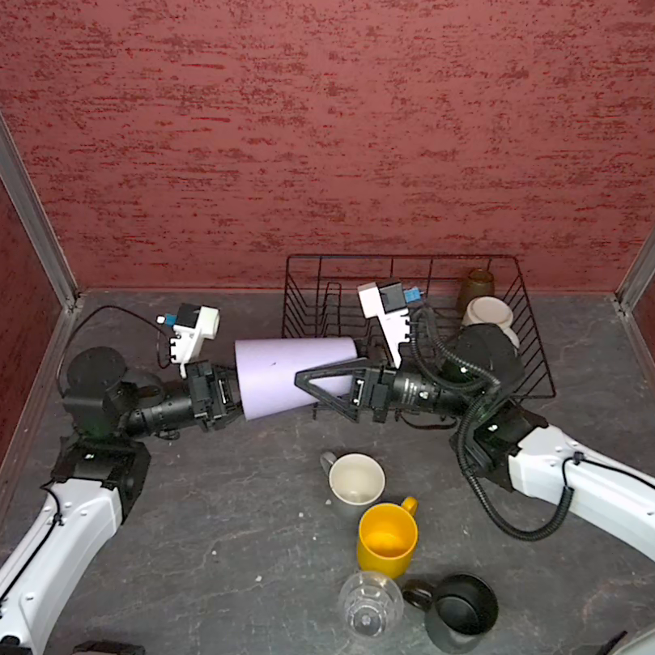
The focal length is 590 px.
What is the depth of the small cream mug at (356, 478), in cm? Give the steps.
Endpoints: (325, 478), (386, 478)
Physical span ≈ 9.1 cm
Apparent span = 386 - 325 = 61 px
Distance = focal length · physical span / apparent span = 590 · 9.1 / 61 = 88.0 cm
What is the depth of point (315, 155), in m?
1.013
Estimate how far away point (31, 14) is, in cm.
84.9
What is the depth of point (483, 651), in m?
0.803
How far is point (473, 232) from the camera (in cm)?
115.4
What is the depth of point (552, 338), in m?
1.176
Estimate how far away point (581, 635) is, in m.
0.819
